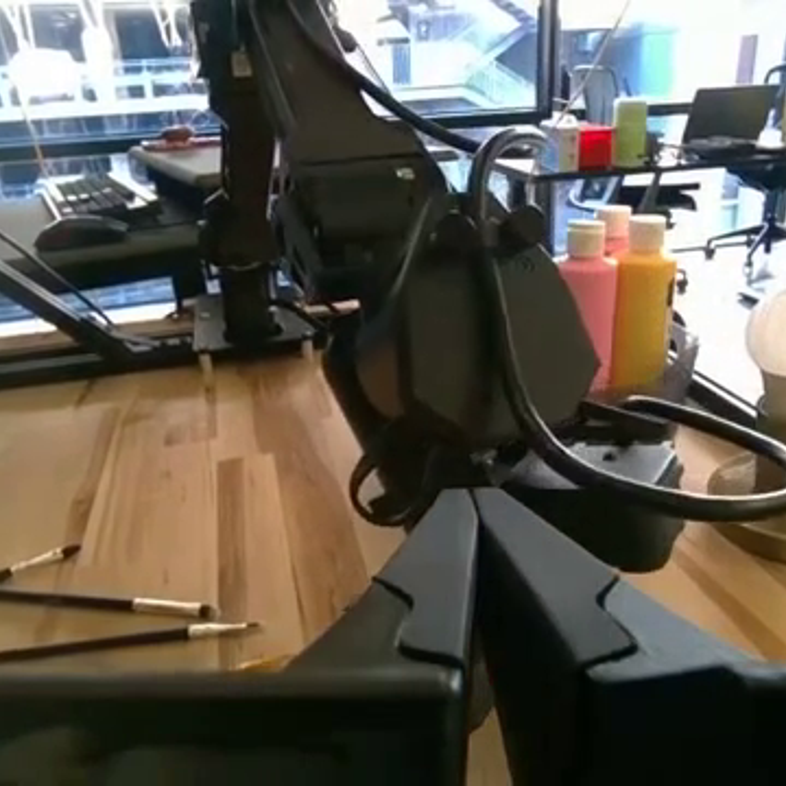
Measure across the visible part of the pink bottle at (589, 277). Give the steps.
Actual size ~ 9.8 cm
Opposite edges: (573, 220), (610, 348)
Size in the image = sqrt((610 - 573)**2 + (348 - 220)**2) = 133 px
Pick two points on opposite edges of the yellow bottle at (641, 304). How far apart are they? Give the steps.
Actual size ~ 4.2 cm
Opposite edges: (617, 302), (672, 307)
Size in the image = sqrt((672 - 617)**2 + (307 - 302)**2) = 55 px
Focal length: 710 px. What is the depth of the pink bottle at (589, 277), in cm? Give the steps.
Depth = focal length * actual size / size in the image = 710 * 9.8 / 133 = 52.3 cm
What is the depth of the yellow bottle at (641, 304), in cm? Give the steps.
Depth = focal length * actual size / size in the image = 710 * 4.2 / 55 = 54.2 cm
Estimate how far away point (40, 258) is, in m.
0.95
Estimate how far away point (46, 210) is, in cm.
120.0
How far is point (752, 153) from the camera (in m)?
2.53
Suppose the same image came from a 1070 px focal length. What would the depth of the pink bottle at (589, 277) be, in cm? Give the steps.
Depth = focal length * actual size / size in the image = 1070 * 9.8 / 133 = 78.8 cm
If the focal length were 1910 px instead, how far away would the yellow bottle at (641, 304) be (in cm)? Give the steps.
Depth = focal length * actual size / size in the image = 1910 * 4.2 / 55 = 145.9 cm
